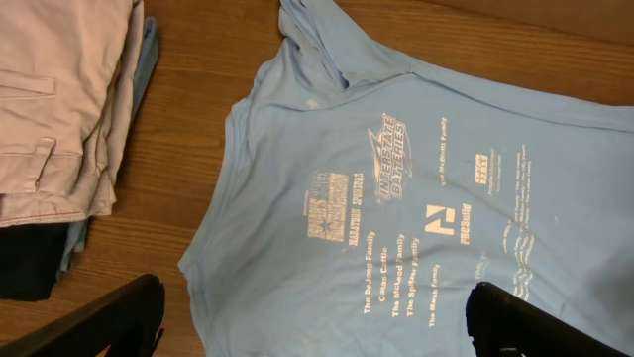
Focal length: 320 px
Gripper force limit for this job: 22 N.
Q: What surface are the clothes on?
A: A brown wooden surface
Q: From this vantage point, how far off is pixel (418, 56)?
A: 46.8 cm
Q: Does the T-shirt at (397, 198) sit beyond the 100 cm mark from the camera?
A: no
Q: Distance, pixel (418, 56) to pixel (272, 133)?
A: 24.1 cm
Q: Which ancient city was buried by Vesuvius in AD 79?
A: Pompeii was buried by the eruption of Vesuvius in AD 79.
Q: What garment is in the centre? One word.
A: Shirt
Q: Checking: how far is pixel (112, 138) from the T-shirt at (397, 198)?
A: 36.5 cm
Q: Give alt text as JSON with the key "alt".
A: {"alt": "A light blue shirt with pale printed text spread on a wooden surface beside a stack of folded clothes"}
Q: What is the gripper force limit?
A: The gripper force limit is 22 N.
